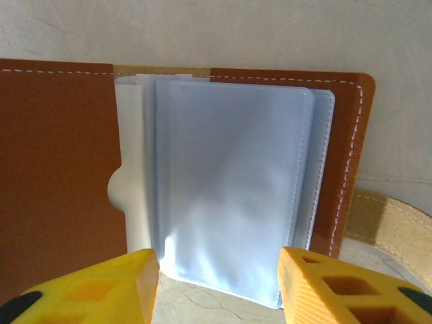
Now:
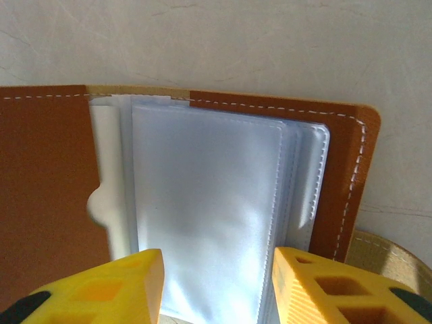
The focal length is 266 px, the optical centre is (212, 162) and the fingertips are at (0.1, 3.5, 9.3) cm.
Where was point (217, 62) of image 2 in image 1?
[243, 47]
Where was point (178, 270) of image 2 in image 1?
[205, 239]
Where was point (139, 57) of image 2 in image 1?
[171, 43]
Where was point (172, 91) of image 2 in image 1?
[193, 70]
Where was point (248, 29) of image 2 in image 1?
[273, 18]
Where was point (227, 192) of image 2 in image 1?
[255, 159]
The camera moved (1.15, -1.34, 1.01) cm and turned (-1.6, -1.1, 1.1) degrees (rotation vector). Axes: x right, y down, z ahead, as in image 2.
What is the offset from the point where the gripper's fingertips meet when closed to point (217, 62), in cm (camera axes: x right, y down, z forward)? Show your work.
Same point in image 1: (243, 47)
Lens distortion: small
With the camera's turn undone = (243, 47) rotated by (1.6, 1.1, -1.1) degrees = (246, 37)
Parallax in x = 246 − 217 = 29 px
Pixels from centre = 246 − 212 = 34 px
Depth = (focal length × move right − pixels from centre × move ahead) ÷ parallax = (266 × 1.15 − 34 × 1.01) ÷ 29 = (305.9 − 34.34) ÷ 29 = 271.56 ÷ 29 = 9.4 cm
Right of the camera = (x − centre x) × depth ÷ focal length = (217 − 212) × 9.4 ÷ 266 = 0.2 cm
Down from the camera = (y − centre y) × depth ÷ focal length = (62 − 162) × 9.4 ÷ 266 = -3.5 cm
From the fingertips = (right, down, depth) − fingertips = (0.2, -3.5, 9.4) − (0.1, 3.5, 9.3) = (0.1, -7.0, 0.1) cm
Between the fingers? no
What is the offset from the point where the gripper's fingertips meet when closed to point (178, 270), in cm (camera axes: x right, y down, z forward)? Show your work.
Same point in image 1: (205, 239)
Lens distortion: small
With the camera's turn undone = (205, 239) rotated by (1.6, 1.1, -1.1) degrees = (212, 231)
Parallax in y = 231 − 270 = -39 px
Pixels from centre = 231 − 162 = 69 px
Depth = (focal length × move down − pixels from centre × move ahead) ÷ parallax = (266 × (-1.34) − 69 × 1.01) ÷ (-39) = (-356.44 − 69.69) ÷ (-39) = -426.13 ÷ (-39) = 10.9 cm
Right of the camera = (x − centre x) × depth ÷ focal length = (178 − 212) × 10.9 ÷ 266 = -1.4 cm
Down from the camera = (y − centre y) × depth ÷ focal length = (270 − 162) × 10.9 ÷ 266 = 4.4 cm
From the fingertips = (right, down, depth) − fingertips = (-1.4, 4.4, 10.9) − (0.1, 3.5, 9.3) = (-1.5, 0.9, 1.6) cm
Between the fingers? maybe
